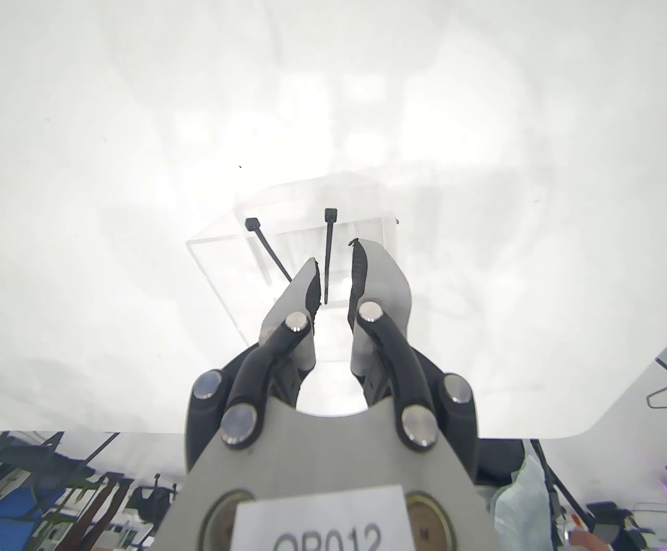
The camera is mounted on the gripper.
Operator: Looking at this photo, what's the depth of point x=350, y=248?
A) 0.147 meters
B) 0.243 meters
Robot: A)
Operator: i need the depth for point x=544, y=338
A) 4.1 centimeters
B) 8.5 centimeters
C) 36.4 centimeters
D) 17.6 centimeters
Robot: D)
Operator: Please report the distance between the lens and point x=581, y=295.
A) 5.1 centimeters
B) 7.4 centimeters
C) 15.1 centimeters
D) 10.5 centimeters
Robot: C)
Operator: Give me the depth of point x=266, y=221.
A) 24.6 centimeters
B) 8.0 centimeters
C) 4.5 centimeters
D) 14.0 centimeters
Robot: D)
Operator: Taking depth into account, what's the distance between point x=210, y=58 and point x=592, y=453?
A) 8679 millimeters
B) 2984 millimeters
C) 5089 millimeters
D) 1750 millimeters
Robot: B)
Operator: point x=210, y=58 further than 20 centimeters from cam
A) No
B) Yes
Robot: A)
